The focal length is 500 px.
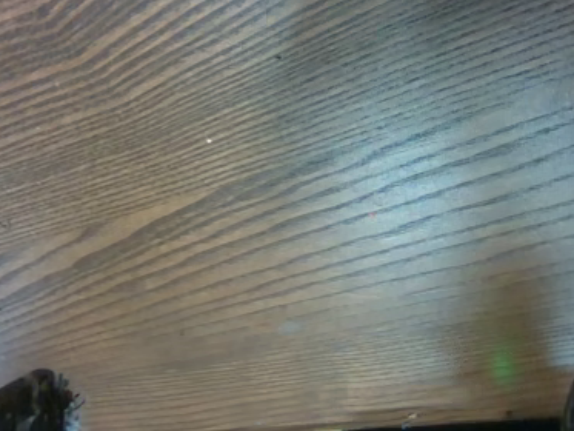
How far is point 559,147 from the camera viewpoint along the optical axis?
17.0cm

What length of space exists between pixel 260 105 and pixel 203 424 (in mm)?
274

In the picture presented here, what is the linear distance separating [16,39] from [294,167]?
116 millimetres

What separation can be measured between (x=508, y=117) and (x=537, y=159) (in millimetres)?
21

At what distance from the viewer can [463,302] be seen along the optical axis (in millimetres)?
231

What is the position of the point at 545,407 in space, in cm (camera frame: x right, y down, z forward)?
(14.2, 10.5, 26.2)

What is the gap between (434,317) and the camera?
24.2 centimetres

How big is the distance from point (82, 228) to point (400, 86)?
0.175 m

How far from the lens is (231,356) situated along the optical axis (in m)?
0.306

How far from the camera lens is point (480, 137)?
175mm

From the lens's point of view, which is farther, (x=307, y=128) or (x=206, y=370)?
(x=206, y=370)

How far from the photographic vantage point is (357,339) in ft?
0.875

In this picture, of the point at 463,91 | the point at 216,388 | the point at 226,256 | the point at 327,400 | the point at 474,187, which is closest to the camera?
the point at 463,91

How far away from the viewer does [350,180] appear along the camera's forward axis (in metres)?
0.202

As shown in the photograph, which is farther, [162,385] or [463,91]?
[162,385]

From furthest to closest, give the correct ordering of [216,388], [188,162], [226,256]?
[216,388] > [226,256] > [188,162]

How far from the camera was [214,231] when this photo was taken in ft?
0.782

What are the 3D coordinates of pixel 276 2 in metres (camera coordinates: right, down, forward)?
(-0.003, -0.069, 0.163)

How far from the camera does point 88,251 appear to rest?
0.270 metres

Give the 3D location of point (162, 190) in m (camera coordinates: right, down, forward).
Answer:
(-0.055, -0.011, 0.229)

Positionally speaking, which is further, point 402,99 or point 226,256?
point 226,256

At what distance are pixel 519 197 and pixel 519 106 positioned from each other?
0.039m

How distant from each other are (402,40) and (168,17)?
0.081 m
